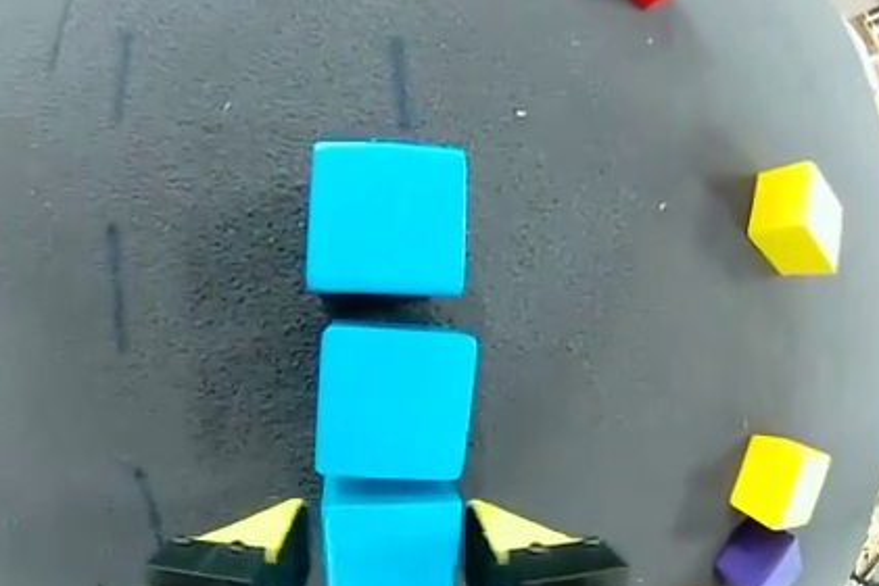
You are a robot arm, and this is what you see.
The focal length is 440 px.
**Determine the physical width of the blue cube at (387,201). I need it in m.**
0.030 m

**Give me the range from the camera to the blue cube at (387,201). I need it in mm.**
81 mm

